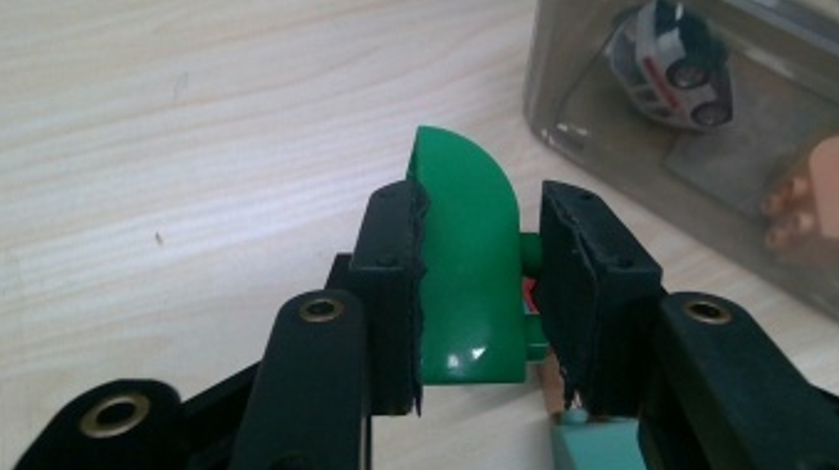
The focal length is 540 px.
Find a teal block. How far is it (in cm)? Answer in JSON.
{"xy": [597, 461], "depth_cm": 17.4}
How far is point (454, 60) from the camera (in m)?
0.277
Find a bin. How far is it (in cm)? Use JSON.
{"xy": [567, 90], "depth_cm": 22.1}
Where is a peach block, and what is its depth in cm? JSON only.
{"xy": [835, 194], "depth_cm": 21.0}
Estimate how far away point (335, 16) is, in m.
0.288
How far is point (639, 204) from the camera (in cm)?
24.5
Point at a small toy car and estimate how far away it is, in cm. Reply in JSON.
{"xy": [671, 63], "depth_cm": 22.9}
